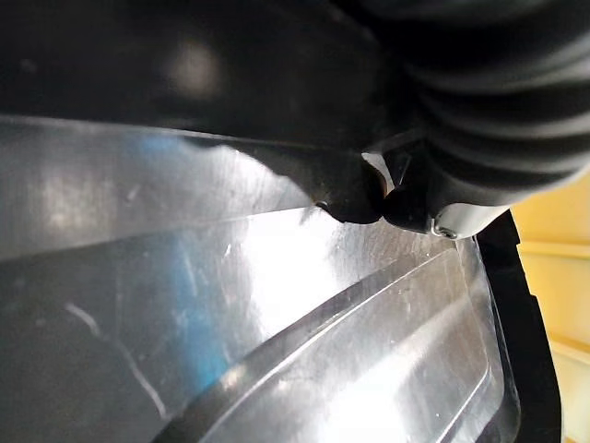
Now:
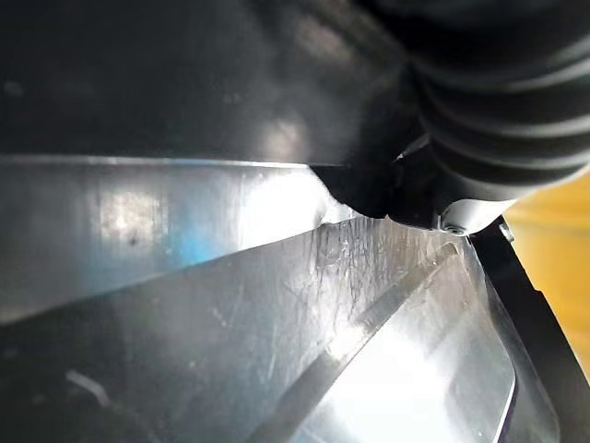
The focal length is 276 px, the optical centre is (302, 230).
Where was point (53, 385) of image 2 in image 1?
on the gripper
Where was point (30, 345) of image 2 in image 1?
on the gripper
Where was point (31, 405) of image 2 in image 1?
on the gripper
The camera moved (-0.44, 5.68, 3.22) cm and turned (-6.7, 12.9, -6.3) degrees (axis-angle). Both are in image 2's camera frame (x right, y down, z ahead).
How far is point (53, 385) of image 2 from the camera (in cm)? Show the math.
Same point in image 1: it moves with the camera, so can't triangulate
Estimated depth: about 6.5 cm
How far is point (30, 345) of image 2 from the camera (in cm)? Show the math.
Same point in image 1: it moves with the camera, so can't triangulate
Estimated depth: about 6.3 cm
